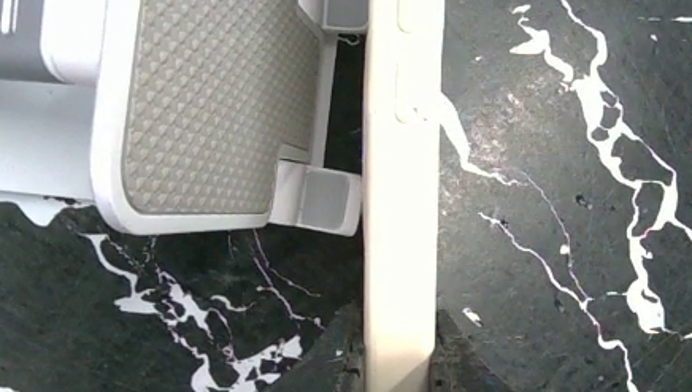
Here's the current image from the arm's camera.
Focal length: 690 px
Estimate the distance between the camera and the surface at (123, 27). Report lengths in cm. Round it. Use a full sentence.
The surface at (123, 27) appears at a camera distance of 9 centimetres.
How far does the surface at (75, 221) lie from the point of view of this shot (cm)? Round it. Use a full sentence.
The photo places the surface at (75, 221) at a depth of 18 centimetres.
Where along the depth axis is the surface at (203, 194), counting from the camera (cm)? Round it. Use a full sentence.
The photo places the surface at (203, 194) at a depth of 12 centimetres.
I want to know how far the surface at (259, 70) is from the camera. Report lengths in cm. Round it. Use a full sentence.
The surface at (259, 70) appears at a camera distance of 14 centimetres.
